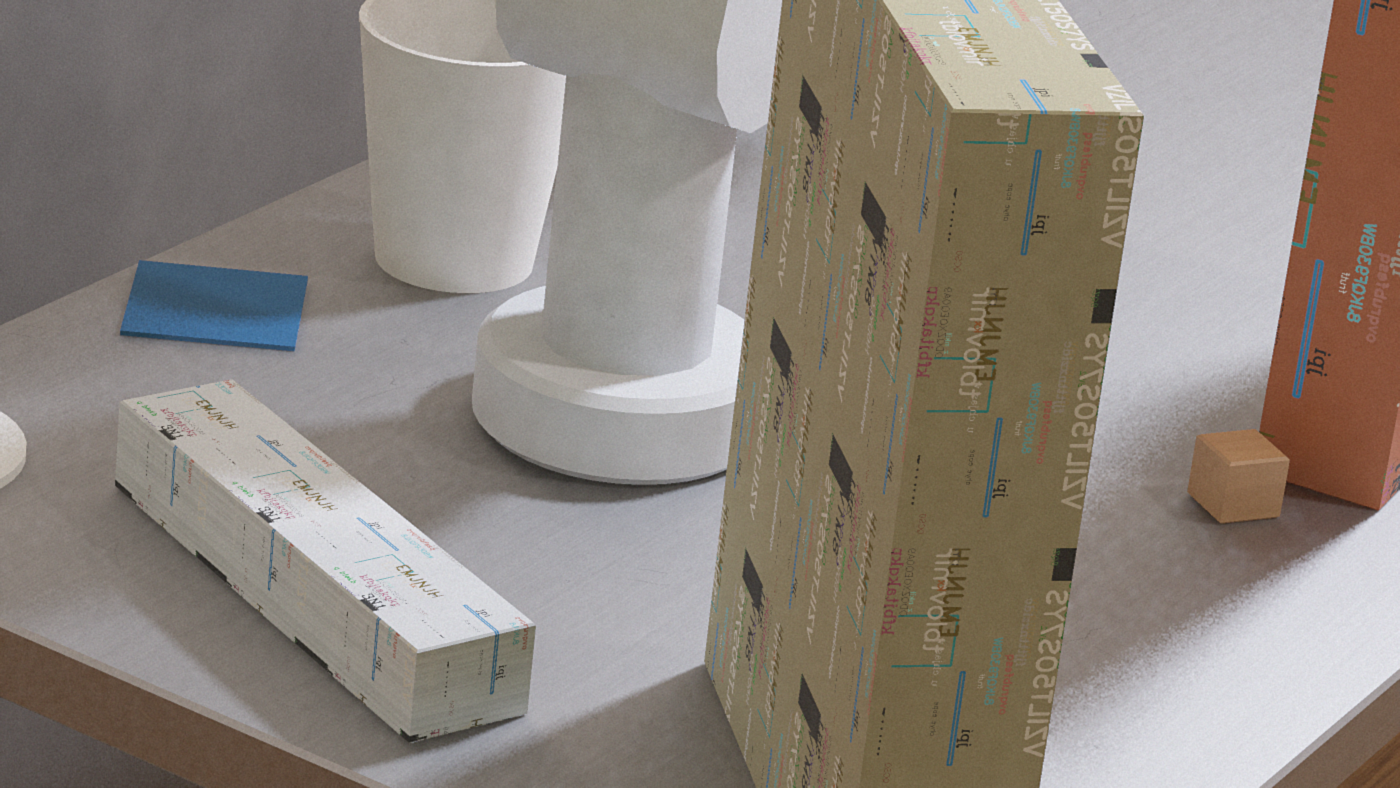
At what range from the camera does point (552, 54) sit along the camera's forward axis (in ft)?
5.404

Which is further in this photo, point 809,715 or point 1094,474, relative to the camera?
point 1094,474

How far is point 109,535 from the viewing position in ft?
5.268

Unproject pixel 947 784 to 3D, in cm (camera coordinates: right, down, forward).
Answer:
(7.4, 11.7, 137.3)

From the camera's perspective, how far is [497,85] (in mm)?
1771

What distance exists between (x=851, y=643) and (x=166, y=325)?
0.469 m

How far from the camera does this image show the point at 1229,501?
5.578 ft

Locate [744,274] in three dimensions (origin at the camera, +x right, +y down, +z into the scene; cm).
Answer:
(1.8, -4.9, 186.6)

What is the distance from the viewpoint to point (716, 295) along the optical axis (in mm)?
1696

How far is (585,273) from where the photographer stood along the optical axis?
5.494 ft

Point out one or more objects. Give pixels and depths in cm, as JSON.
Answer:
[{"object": "block", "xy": [1238, 476], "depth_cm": 169.7}, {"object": "box", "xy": [326, 560], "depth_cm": 153.1}]

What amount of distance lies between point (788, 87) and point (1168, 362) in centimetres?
41.7

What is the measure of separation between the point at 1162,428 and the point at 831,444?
0.399 meters

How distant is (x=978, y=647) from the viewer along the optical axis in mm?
1354

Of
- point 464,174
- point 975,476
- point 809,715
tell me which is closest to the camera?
point 975,476

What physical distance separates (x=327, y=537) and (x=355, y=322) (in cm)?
25.2

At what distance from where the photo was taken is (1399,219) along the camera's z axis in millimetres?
1683

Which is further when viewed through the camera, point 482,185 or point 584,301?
point 482,185
